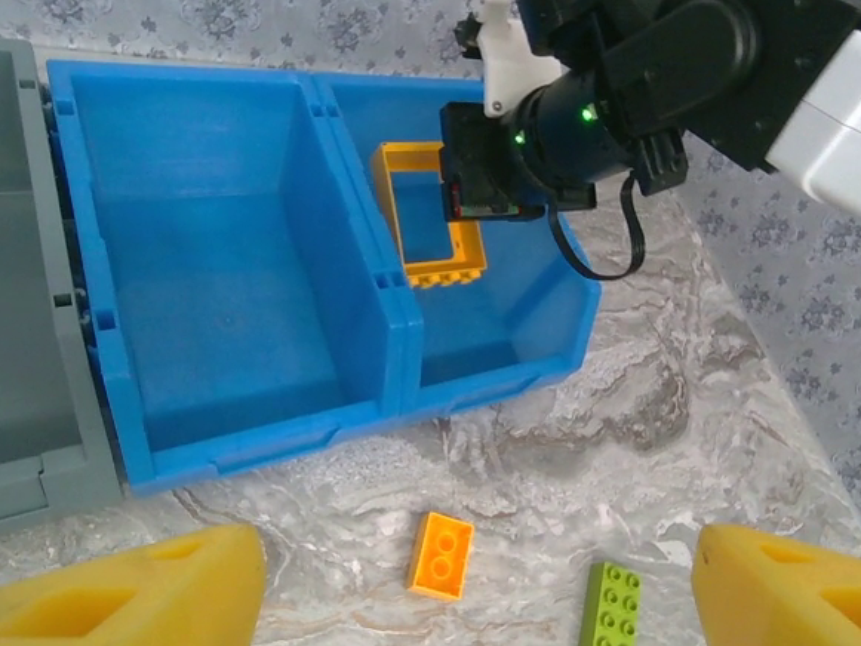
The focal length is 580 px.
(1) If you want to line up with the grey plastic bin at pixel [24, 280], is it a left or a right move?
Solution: left
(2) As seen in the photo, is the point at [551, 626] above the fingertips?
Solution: no
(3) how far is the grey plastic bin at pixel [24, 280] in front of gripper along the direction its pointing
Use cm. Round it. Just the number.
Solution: 27
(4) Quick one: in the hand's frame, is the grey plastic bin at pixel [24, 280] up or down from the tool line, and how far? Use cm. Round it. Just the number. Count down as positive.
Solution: 5
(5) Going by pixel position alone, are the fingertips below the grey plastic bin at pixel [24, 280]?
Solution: yes
